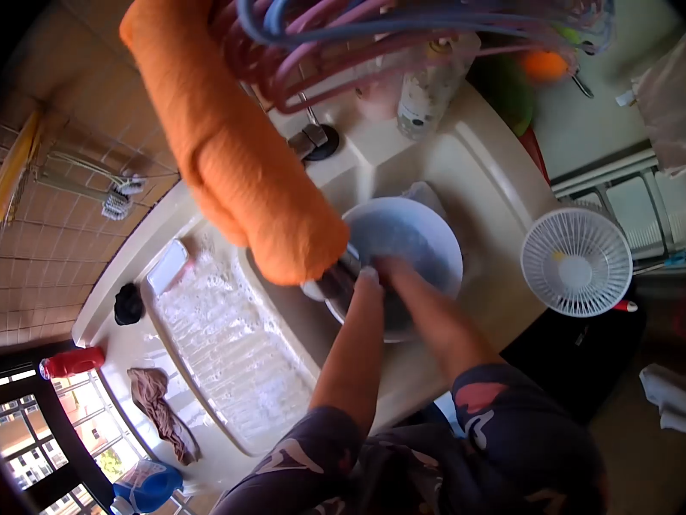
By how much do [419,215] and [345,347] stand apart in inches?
12.30

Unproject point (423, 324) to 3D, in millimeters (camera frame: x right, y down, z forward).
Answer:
(125, 104, 387)

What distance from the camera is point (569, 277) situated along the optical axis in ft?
1.053

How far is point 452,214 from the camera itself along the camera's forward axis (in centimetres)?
61.3

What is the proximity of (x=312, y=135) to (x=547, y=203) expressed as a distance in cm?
47.5

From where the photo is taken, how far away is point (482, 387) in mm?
229

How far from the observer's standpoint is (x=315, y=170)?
0.457 m

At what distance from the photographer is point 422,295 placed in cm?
43.6

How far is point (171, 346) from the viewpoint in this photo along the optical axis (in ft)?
1.597

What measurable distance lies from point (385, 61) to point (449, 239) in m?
0.339

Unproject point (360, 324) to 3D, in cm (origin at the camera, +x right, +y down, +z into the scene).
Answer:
(2.6, 10.2, 39.4)

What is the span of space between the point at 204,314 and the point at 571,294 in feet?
2.323

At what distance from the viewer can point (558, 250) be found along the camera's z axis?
1.044 ft

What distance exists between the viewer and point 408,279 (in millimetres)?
484

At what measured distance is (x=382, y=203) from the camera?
1.759 ft

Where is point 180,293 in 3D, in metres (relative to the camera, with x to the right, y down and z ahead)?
(-0.360, 0.075, 0.498)
